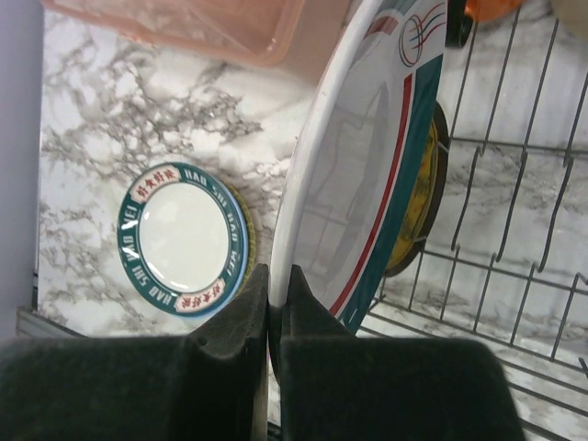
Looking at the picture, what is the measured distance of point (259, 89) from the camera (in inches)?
18.04

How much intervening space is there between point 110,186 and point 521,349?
2.053ft

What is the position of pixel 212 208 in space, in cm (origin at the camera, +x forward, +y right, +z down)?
(46.0, -10.7, -1.8)

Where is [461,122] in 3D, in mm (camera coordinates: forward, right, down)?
(344, 159, -96)

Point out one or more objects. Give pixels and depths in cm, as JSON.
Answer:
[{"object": "white plate", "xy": [349, 184], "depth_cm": 17.5}]

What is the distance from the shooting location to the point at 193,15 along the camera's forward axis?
0.920ft

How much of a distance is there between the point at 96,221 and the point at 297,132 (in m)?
0.425

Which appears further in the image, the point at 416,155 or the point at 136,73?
the point at 136,73

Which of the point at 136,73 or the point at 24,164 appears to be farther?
the point at 24,164

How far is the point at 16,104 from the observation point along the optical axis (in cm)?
73.5

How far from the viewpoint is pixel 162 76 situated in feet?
1.790

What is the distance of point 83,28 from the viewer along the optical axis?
642 mm

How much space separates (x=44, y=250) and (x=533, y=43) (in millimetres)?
865

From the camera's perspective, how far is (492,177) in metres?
0.334

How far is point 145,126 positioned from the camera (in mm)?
567

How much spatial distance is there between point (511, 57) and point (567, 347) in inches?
10.30

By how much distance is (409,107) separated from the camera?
0.192m

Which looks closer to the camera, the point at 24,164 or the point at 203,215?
the point at 203,215
